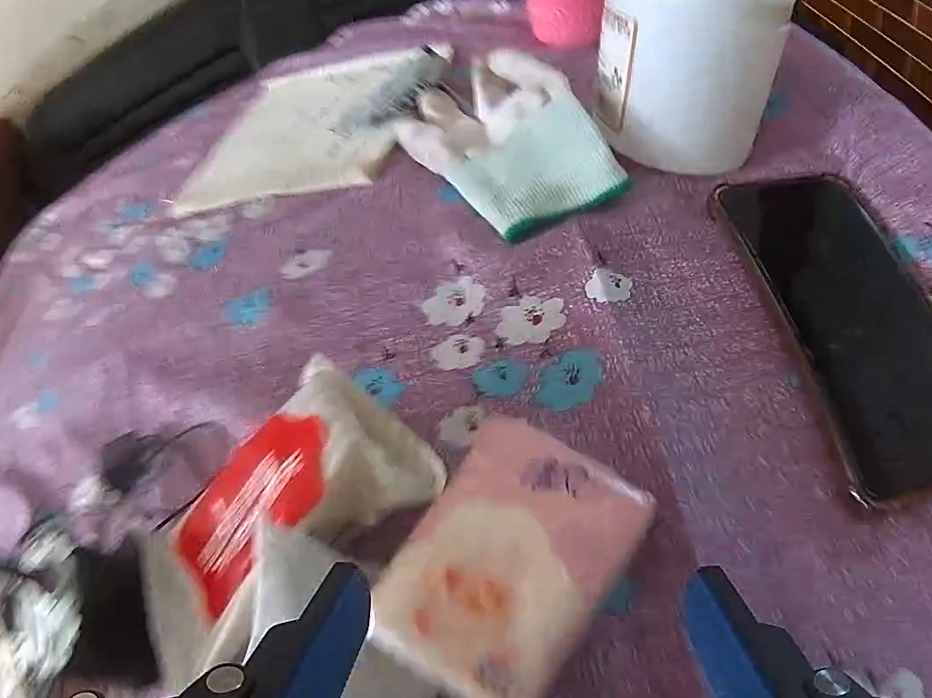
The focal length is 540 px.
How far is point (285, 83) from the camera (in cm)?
37.4
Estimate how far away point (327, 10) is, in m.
0.910
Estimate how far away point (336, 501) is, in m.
0.145
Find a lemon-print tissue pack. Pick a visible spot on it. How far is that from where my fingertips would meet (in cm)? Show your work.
Where the fingertips would meet: pixel (529, 577), depth ≈ 12.9 cm
Lemon-print tissue pack: pixel (501, 576), depth ≈ 14.1 cm
Ahead = object depth − fingertip depth = 14.1 − 12.9 = 1.2 cm
Right of the fingertips ≈ -0.7 cm
Down from the fingertips ≈ 0.3 cm
Distance = √(ahead² + right² + down²) = √(1.2² + (-0.7)² + 0.3²) = 1.4 cm
